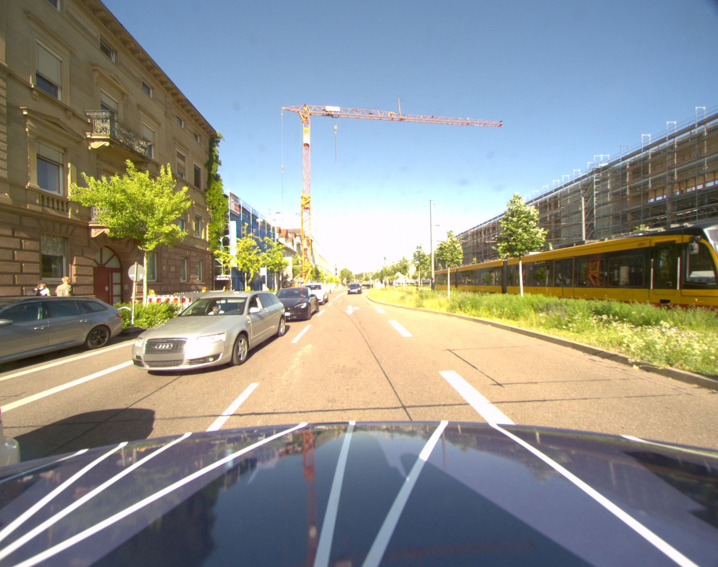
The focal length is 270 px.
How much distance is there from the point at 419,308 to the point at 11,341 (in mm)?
13279

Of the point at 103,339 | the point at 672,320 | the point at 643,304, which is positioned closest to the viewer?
the point at 103,339

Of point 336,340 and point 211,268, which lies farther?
point 211,268

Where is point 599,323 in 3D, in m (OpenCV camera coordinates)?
(5.91, 0.99, 6.89)

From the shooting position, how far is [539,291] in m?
17.2

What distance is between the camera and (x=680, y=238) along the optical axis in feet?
32.4

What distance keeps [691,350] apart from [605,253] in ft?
33.7

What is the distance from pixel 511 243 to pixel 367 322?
25.5 feet

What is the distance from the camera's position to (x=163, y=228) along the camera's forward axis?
33.4ft

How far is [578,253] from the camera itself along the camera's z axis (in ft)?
46.0

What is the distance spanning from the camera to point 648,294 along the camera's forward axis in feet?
34.9

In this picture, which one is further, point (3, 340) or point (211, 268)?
point (211, 268)

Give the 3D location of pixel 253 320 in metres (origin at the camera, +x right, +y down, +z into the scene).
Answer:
(-2.39, 0.82, 6.04)

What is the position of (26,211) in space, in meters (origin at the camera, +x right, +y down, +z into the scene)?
(-12.43, -2.69, 9.87)

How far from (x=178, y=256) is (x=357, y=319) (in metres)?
14.7

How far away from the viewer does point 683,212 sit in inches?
1425

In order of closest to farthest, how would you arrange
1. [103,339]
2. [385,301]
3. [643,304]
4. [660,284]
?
[103,339]
[660,284]
[643,304]
[385,301]

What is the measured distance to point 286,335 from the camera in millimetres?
8887

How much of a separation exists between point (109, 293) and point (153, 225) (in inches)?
281

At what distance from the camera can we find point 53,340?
613 cm

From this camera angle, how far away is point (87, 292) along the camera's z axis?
1212cm

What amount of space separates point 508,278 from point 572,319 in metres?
14.1

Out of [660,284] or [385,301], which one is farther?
[385,301]
